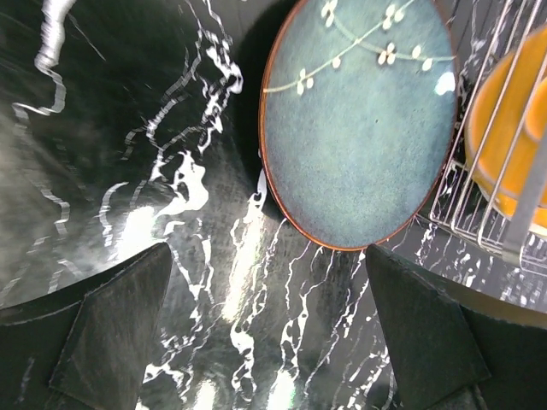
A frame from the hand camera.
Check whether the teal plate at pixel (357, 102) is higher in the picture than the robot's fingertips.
Yes.
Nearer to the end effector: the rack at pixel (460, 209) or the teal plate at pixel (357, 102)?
The teal plate.
